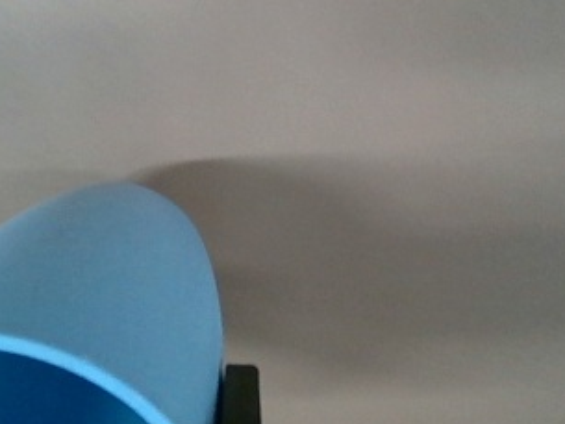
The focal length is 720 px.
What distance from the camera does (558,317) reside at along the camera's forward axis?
238 mm

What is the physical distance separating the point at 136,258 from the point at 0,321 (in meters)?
0.04

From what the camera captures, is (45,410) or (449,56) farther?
(449,56)

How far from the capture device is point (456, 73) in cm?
21.2

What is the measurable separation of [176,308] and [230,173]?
3.78 inches

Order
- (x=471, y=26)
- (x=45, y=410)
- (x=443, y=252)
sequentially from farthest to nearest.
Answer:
(x=443, y=252) > (x=471, y=26) > (x=45, y=410)

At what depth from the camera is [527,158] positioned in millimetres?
219

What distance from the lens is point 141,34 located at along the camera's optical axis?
219mm

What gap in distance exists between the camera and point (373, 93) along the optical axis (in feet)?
0.71

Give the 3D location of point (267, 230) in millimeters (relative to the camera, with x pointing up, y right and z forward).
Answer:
(-6, -5, 238)

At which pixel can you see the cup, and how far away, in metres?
(71, 297), 0.121 metres

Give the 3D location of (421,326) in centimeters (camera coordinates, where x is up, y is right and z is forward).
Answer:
(-3.8, 4.6, 24.5)

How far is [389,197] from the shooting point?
229mm

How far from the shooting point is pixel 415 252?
0.771 ft

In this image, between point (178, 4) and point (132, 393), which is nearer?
point (132, 393)

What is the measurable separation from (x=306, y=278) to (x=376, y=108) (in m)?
0.06

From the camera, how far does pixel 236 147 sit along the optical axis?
229 millimetres

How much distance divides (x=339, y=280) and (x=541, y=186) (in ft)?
0.23
